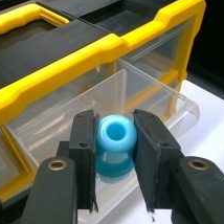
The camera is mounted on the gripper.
Q: Which one is farther, camera-wise: the open drawer at (114,102) or pixel (0,223)?
A: The open drawer at (114,102)
Q: Is distance camera to the small blue spool at (115,146) smaller than 6 cm?
A: No
Q: the depth at pixel (96,72)? (Unit: centimeters)
A: 22.3 cm
Q: Can you tell how far pixel (9,89) is from the camera? (Unit: centimeters)
A: 15.8 cm
Q: How far off is pixel (97,47) from whoever took this picture? (Unit: centimeters)
A: 19.6 cm
Q: Estimate how far from the lens pixel (4,146) is. (Unit: centimeters)
A: 18.3 cm
Q: What's the distance from my viewpoint to pixel (181,7)? (Unit: centimeters)
A: 24.5 cm
Q: Need depth of pixel (50,39) from the camera. (Unit: centimeters)
A: 20.8 cm
